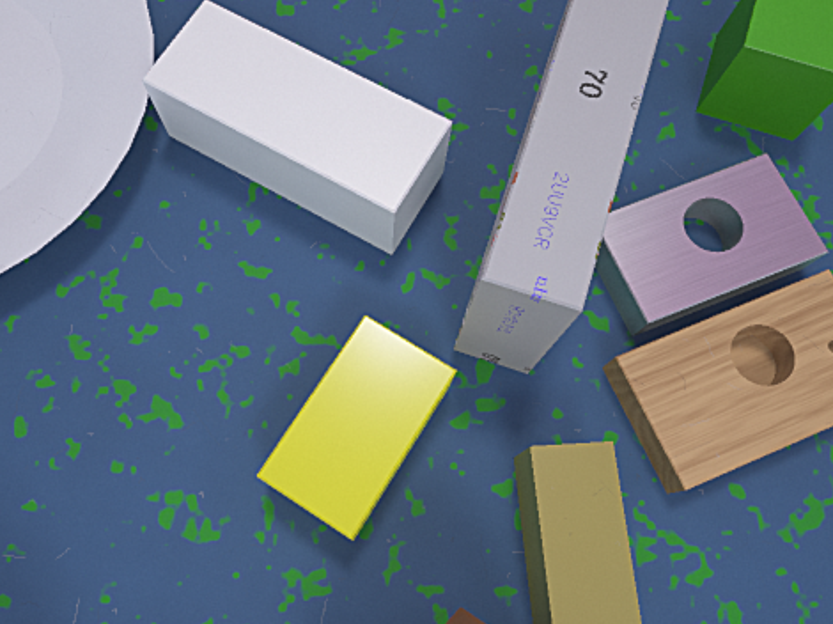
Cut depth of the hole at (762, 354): 1.3 cm
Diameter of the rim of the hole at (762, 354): 2.3 cm
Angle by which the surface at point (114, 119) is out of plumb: 67°
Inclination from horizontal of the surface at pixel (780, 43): 0°
